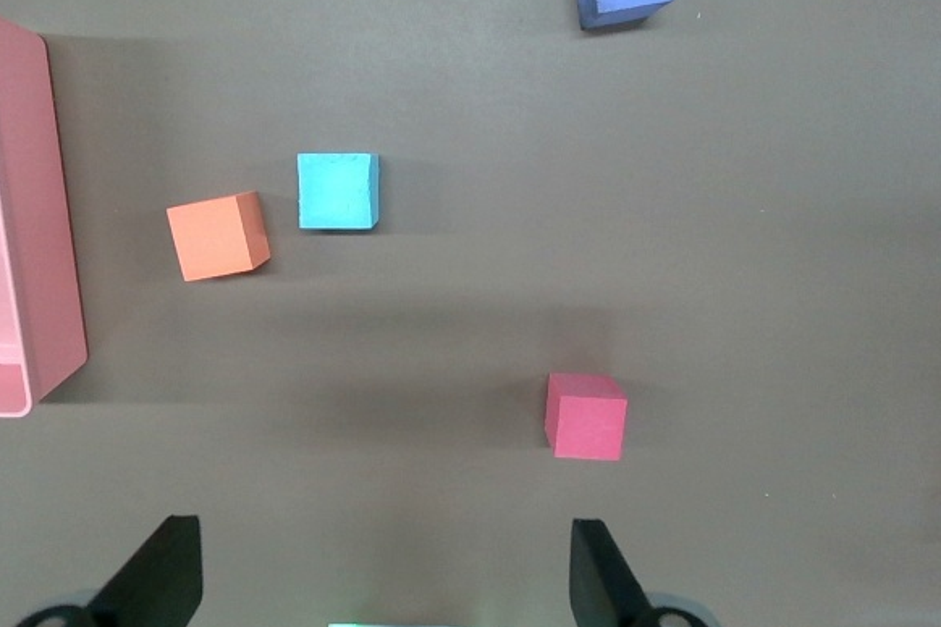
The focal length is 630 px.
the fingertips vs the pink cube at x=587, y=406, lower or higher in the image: lower
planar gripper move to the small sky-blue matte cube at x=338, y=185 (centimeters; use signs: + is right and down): -6.2, -12.1
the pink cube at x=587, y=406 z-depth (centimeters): 54.4
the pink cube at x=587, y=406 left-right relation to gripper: right
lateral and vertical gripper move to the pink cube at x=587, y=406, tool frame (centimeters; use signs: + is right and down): 14.8, 6.7
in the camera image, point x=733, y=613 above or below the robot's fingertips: below
